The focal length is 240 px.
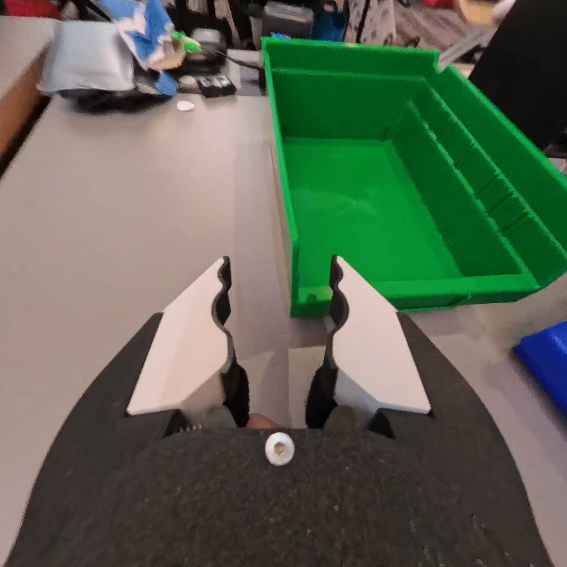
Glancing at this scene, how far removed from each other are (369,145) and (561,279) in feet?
0.927

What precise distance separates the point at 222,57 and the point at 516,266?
54.4 centimetres

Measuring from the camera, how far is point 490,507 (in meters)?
0.045

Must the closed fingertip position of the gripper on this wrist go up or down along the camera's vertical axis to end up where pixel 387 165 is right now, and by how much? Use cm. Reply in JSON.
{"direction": "up", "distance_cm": 15.0}

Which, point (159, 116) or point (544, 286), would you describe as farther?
point (159, 116)

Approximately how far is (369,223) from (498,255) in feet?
0.397

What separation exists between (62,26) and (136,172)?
0.319 metres

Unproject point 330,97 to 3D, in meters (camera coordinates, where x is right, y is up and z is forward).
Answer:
(0.061, 0.240, 0.307)

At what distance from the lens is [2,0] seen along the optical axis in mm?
445

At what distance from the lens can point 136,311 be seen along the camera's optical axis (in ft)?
0.671

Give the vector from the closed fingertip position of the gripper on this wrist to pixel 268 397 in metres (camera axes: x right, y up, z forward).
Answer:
(-0.012, -0.101, 0.029)

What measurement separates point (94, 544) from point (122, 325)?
0.626 feet

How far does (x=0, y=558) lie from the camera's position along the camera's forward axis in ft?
0.431

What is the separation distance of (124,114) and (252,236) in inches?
11.34

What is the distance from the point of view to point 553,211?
179 millimetres

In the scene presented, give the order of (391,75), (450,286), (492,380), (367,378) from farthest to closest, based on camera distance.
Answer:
(391,75)
(492,380)
(450,286)
(367,378)

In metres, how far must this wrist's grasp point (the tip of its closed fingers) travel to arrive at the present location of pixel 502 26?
0.397

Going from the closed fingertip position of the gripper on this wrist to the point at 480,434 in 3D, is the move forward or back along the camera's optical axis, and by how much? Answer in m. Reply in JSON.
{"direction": "back", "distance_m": 0.097}

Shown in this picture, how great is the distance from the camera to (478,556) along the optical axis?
0.038 m

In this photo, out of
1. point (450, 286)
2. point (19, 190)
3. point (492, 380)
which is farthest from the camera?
point (19, 190)

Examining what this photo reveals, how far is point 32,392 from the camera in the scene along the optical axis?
0.557 ft

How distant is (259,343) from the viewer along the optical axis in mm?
201

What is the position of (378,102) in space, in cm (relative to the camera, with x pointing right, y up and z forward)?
(12.6, 24.1, 31.6)

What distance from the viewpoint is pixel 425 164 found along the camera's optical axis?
296 mm

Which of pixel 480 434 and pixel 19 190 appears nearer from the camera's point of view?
pixel 480 434

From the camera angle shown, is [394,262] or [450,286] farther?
[394,262]

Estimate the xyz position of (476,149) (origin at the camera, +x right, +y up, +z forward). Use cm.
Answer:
(18.9, 13.1, 23.3)
